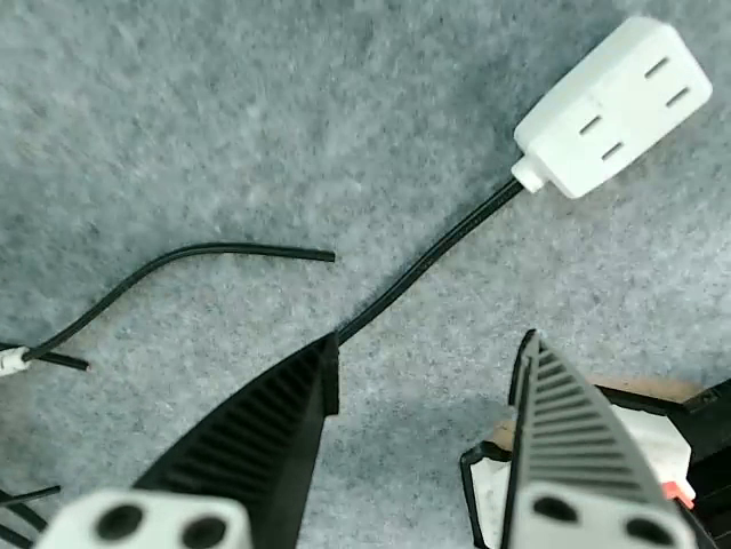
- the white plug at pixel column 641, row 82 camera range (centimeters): 14.4
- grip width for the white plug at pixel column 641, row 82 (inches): 1.3
